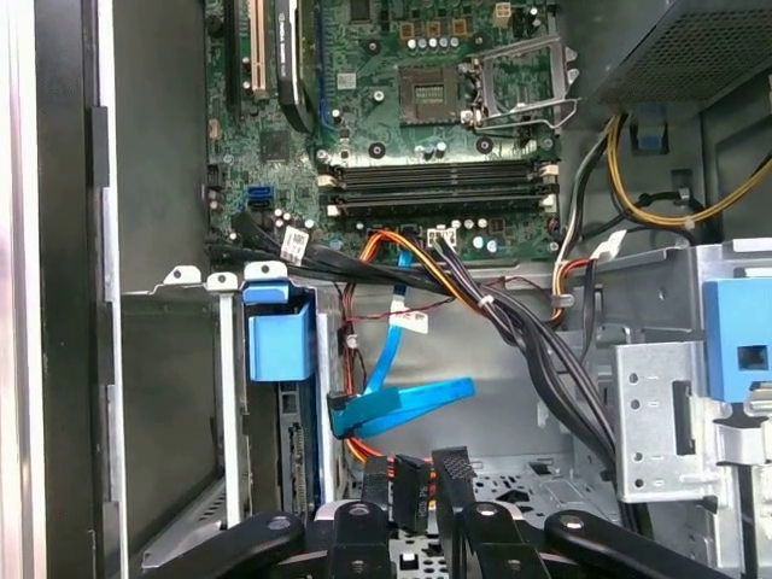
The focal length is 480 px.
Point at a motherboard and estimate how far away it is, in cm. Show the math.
Location: (366, 117)
Edges: (209, 131), (557, 131)
Apparent size = 557 - 209 = 348 px
Actual size ~ 24.3 cm
Depth = focal length * actual size / apparent size = 480 * 24.3 / 348 = 33.5 cm
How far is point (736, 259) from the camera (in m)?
0.183
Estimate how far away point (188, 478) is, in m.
0.280
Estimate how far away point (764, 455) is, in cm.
17.6
